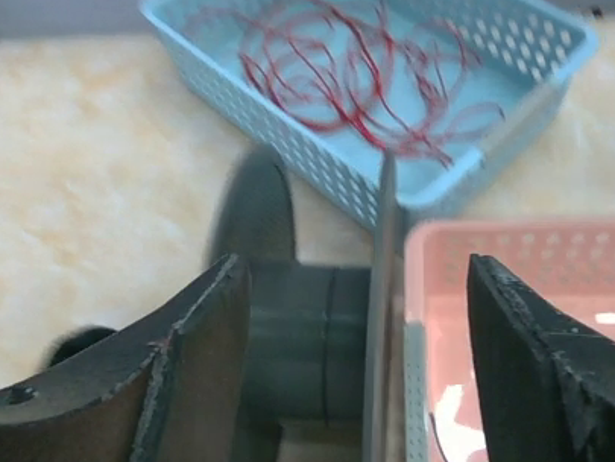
**Question:** Distance of pixel (412, 20) from the lens? (Unit: mm)
**Answer:** 585 millimeters

**Question:** Not the pixel distance, the real one: how far is pixel (507, 335) from pixel (63, 85)? (Unit: mm)
**Answer:** 576 millimeters

**Question:** What's the depth to pixel (507, 335)? (Unit: mm)
**Answer:** 110 millimeters

**Question:** distance from camera to pixel (72, 8)? (Unit: mm)
**Answer:** 694 millimeters

**Question:** Range to pixel (515, 205)? (Unit: mm)
**Answer:** 481 millimeters

**Question:** What's the depth of pixel (315, 307) in this frame? (Unit: mm)
**Answer:** 306 millimeters

**Question:** quick check: pixel (63, 85) or pixel (363, 330) closer to cam?
**Answer:** Pixel (363, 330)

**Question:** What is the direct line distance between pixel (315, 307) and pixel (515, 205)? (Unit: mm)
**Answer:** 238 millimeters

